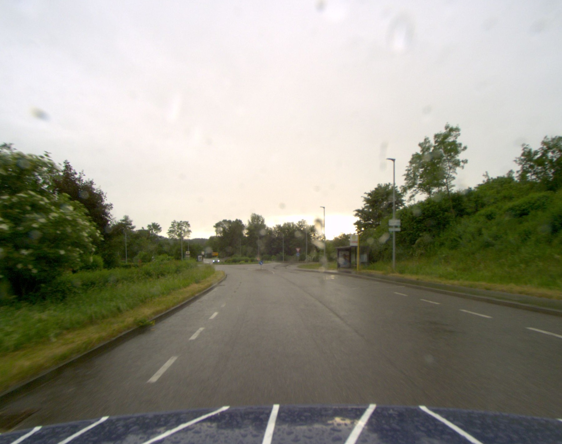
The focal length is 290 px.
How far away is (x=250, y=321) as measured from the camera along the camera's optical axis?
24.2ft

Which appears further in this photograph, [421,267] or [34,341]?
[421,267]

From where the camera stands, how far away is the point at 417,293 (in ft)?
37.8

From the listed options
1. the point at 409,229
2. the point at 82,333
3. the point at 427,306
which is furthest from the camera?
the point at 409,229

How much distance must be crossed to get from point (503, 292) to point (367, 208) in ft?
95.7

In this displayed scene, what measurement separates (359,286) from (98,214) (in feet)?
51.7

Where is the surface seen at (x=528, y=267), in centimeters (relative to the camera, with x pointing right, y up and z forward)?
(997, -186, 1146)

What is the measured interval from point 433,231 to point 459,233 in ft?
9.72

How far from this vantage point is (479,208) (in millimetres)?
22938

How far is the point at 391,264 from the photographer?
75.1 feet

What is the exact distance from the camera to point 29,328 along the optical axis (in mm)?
4921

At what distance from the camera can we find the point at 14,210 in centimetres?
639

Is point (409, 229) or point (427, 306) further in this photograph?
point (409, 229)

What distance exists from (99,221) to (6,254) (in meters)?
12.7

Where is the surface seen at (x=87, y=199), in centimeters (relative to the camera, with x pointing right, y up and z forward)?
(-1121, 122, 1677)

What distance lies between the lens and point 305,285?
635 inches

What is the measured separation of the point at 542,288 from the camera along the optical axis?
372 inches

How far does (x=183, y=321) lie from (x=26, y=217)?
473cm

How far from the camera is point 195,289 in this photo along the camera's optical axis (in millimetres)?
14517

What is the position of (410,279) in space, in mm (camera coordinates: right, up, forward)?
(7357, -3288, 15926)

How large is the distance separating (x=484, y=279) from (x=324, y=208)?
26172mm

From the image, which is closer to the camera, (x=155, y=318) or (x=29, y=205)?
(x=29, y=205)

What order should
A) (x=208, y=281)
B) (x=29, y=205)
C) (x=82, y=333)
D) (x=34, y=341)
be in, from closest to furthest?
(x=34, y=341), (x=82, y=333), (x=29, y=205), (x=208, y=281)
